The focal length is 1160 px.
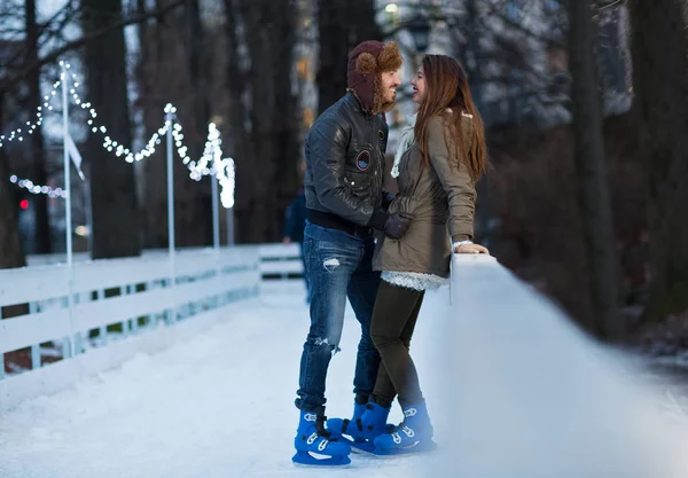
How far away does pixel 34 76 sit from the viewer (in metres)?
15.4

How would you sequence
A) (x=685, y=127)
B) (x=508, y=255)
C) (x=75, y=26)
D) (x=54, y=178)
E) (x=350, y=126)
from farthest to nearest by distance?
1. (x=54, y=178)
2. (x=508, y=255)
3. (x=75, y=26)
4. (x=685, y=127)
5. (x=350, y=126)

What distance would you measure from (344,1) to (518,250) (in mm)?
7543

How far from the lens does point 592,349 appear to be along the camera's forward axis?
12.9ft

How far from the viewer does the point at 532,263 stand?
22.5 m

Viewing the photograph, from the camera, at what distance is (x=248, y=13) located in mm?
19938

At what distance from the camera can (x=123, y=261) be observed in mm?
10898

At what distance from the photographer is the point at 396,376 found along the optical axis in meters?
5.43

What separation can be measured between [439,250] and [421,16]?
1391cm

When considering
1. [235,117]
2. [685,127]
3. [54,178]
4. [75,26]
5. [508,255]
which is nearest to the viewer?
[685,127]

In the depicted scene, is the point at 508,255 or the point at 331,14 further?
the point at 508,255

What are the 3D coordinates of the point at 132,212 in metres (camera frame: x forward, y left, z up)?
(15.84, 2.89, 0.36)

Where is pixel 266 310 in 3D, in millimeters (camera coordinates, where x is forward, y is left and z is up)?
(16516, 1102, -1012)

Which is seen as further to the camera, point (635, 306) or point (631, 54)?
point (635, 306)

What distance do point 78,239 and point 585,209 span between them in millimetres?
34378

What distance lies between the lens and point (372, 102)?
5582 millimetres

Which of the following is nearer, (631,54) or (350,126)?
(350,126)

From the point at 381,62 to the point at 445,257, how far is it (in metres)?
0.98

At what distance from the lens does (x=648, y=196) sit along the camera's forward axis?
13.8 m

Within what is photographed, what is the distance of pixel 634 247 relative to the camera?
72.0ft

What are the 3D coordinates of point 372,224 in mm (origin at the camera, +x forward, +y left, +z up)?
(5391, -131, 69)

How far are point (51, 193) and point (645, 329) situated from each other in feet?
24.2

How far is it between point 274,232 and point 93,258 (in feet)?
28.5
